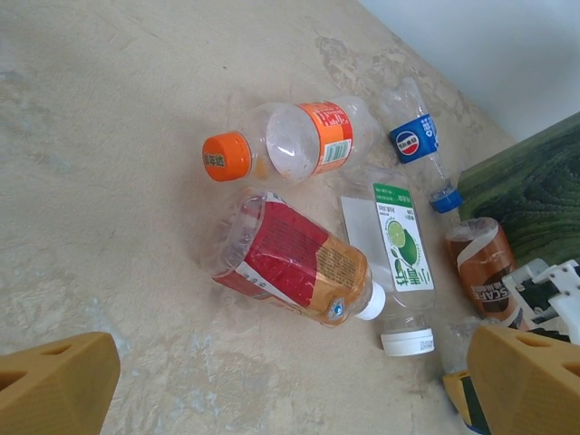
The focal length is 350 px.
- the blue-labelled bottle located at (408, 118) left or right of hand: right
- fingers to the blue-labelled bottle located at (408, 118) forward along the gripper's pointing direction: 33.4 centimeters
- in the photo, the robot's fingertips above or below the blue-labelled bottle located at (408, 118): below
